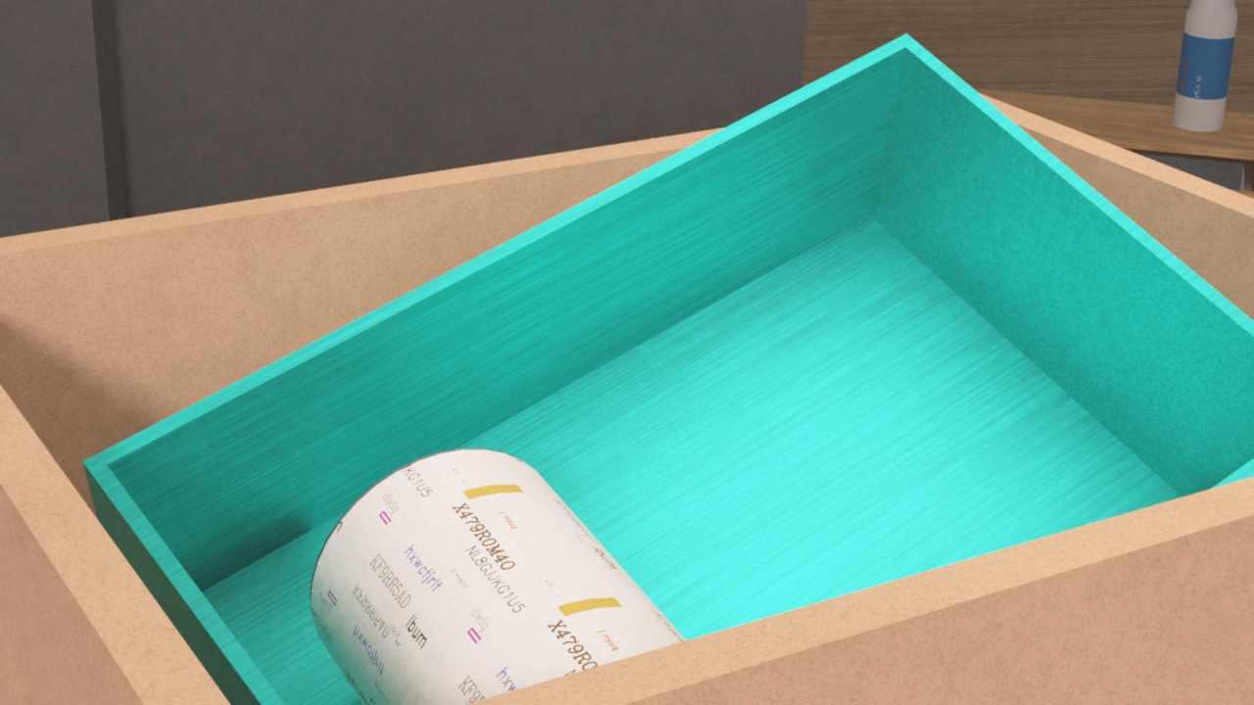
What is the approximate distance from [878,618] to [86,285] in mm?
294

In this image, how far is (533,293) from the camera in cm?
59.4

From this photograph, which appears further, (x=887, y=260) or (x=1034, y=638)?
(x=887, y=260)

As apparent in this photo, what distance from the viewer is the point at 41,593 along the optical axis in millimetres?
432

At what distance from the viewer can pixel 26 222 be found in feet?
2.559

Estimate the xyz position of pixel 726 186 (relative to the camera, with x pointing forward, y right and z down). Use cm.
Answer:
(62.3, 3.0, -5.1)

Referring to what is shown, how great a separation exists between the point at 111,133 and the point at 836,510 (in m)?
0.333

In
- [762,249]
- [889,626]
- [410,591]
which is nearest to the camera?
[889,626]

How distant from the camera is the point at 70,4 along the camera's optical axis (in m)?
0.747

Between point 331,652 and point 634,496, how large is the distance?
0.119 metres

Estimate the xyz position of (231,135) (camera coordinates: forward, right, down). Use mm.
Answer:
(793, -154, -84)

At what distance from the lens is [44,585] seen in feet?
1.402

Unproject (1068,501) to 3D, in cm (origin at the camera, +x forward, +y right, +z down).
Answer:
(62.4, 13.5, 4.6)

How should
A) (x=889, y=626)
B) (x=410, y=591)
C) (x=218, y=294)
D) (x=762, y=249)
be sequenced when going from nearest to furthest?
(x=889, y=626)
(x=410, y=591)
(x=218, y=294)
(x=762, y=249)

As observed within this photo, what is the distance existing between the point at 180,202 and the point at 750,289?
0.257m

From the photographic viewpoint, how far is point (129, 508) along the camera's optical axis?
512 millimetres

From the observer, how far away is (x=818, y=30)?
493.8cm

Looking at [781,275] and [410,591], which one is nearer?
[410,591]

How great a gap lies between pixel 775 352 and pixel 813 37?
4.305 meters

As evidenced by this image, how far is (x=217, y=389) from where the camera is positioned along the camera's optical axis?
63.1cm

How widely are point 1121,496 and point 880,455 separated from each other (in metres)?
0.075

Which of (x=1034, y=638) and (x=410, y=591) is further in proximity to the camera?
(x=410, y=591)

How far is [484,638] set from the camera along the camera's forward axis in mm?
480
